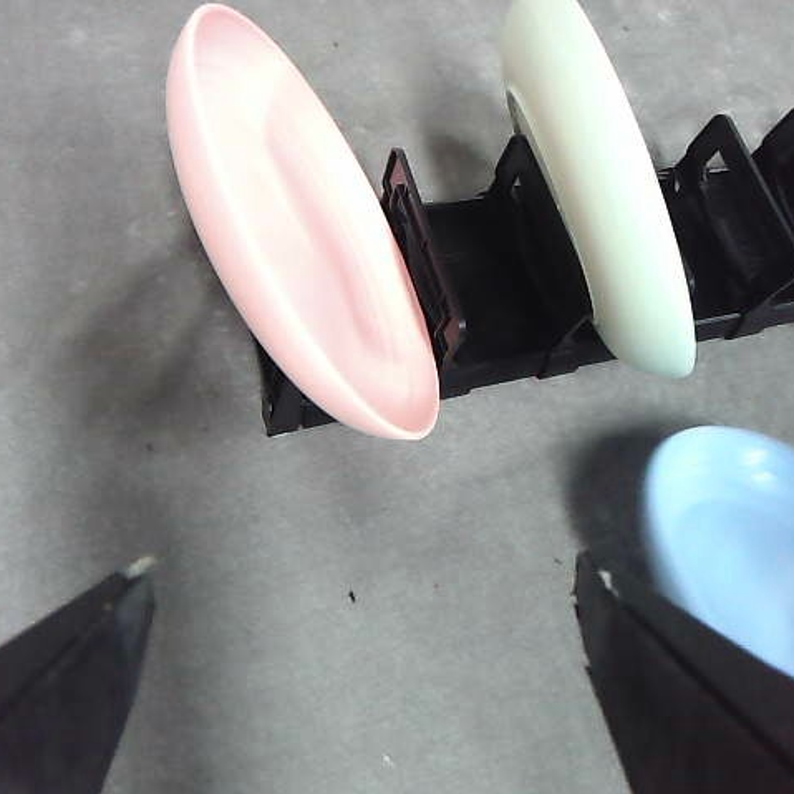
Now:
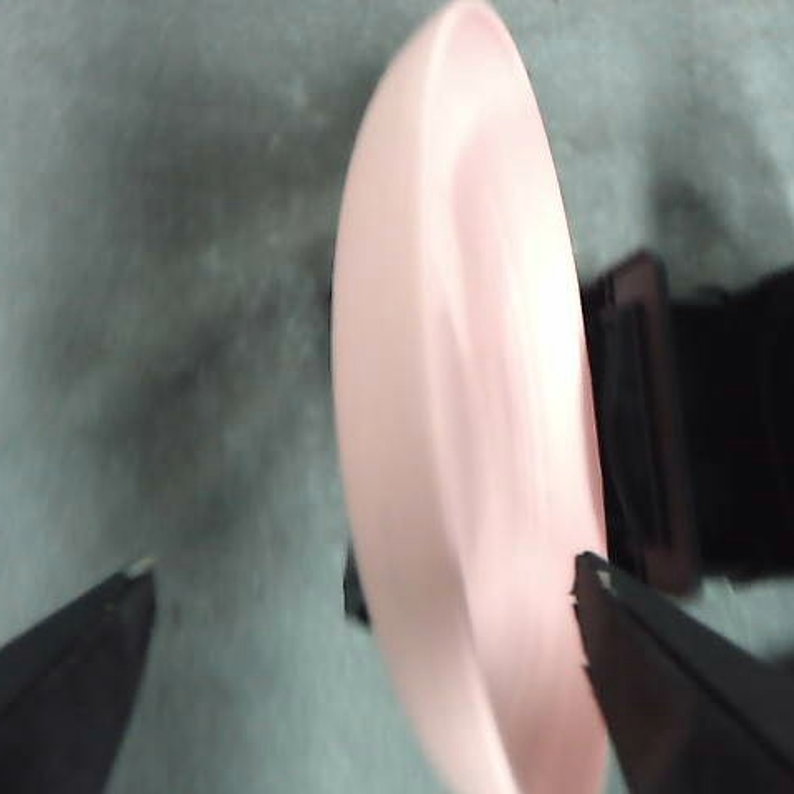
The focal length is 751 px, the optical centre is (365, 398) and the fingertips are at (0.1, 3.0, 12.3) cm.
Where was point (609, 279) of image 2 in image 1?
[387, 184]
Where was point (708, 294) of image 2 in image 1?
[475, 196]
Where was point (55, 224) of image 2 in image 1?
[25, 227]
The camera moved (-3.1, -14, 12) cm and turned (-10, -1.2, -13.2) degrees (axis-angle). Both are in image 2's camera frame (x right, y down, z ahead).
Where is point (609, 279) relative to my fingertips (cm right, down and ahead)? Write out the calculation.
Match in image 1: (387, 184)
Lens distortion: small
Without the rotation = (387, 184) rotated by (10, 1.2, 13.2) degrees = (472, 48)
Disparity in y = 48 - 279 = -231 px
Pixels from centre = 48 - 398 = -350 px
Depth = (focal length * move down - pixels from centre * move ahead) / disparity = (751 * (-14) - (-350) * 12) / (-231) = (-10514 - (-4200)) / (-231) = -6314 / (-231) = 27.3 cm
Right of the camera = (x - centre x) * depth / focal length = (609 - 365) * 27.3 / 751 = 8.9 cm
Down from the camera = (y - centre y) * depth / focal length = (279 - 398) * 27.3 / 751 = -4.3 cm
From the fingertips = (right, down, depth) - fingertips = (8.9, -4.3, 27.3) - (0.1, 3.0, 12.3) = (8.8, -7.3, 15.0) cm
Would the fingertips close on that exact spot? no
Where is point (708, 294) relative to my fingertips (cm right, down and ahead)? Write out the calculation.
Match in image 1: (475, 196)
Lens distortion: small
Without the rotation = (475, 196) rotated by (10, 1.2, 13.2) degrees = (560, 82)
Disparity in y = 82 - 294 = -212 px
Pixels from centre = 82 - 398 = -316 px
Depth = (focal length * move down - pixels from centre * move ahead) / disparity = (751 * (-14) - (-316) * 12) / (-212) = (-10514 - (-3792)) / (-212) = -6722 / (-212) = 31.7 cm
Right of the camera = (x - centre x) * depth / focal length = (708 - 365) * 31.7 / 751 = 14.5 cm
Down from the camera = (y - centre y) * depth / focal length = (294 - 398) * 31.7 / 751 = -4.4 cm
From the fingertips = (right, down, depth) - fingertips = (14.5, -4.4, 31.7) - (0.1, 3.0, 12.3) = (14.4, -7.4, 19.4) cm
Would the fingertips close on that exact spot? no
